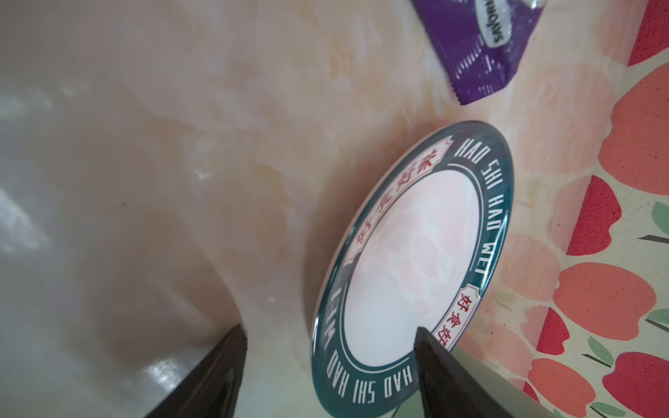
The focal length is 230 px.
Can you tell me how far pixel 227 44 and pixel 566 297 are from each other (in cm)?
78.0

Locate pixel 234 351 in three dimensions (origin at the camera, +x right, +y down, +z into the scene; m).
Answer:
(-0.034, 0.048, 0.082)

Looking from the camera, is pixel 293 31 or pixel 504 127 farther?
pixel 504 127

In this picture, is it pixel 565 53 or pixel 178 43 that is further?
pixel 565 53

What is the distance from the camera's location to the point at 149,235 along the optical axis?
0.070 metres

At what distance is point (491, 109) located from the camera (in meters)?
0.159

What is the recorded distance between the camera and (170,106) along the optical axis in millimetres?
65

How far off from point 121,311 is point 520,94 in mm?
254

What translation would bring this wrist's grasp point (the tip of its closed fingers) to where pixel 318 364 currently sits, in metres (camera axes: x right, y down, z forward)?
(-0.005, 0.016, 0.009)

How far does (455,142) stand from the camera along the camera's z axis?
4.76 inches

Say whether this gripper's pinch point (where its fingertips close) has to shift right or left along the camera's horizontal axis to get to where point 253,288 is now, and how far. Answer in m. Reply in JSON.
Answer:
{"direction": "left", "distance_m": 0.031}

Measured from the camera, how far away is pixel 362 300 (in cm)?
12.3

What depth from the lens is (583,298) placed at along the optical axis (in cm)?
51.0

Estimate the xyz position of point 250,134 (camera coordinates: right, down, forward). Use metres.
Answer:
(-0.027, -0.022, 0.078)

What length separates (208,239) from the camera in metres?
0.079

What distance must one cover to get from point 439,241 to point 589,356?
29.36 inches

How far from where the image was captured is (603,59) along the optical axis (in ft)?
0.864

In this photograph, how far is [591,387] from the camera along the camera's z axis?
58.3cm

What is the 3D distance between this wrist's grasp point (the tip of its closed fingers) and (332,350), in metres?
0.024

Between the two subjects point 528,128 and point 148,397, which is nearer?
point 148,397

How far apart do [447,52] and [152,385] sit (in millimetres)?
176

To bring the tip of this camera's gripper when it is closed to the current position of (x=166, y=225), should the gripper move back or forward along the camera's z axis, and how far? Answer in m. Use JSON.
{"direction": "back", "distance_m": 0.024}

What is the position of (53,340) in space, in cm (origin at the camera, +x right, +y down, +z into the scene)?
(-7.5, 3.5, 6.4)

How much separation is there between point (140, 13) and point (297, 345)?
12.9 centimetres

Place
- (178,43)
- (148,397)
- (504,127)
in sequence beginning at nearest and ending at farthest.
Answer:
(178,43) < (148,397) < (504,127)

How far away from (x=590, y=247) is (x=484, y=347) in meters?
0.342

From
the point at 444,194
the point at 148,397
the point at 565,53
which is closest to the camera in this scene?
the point at 148,397
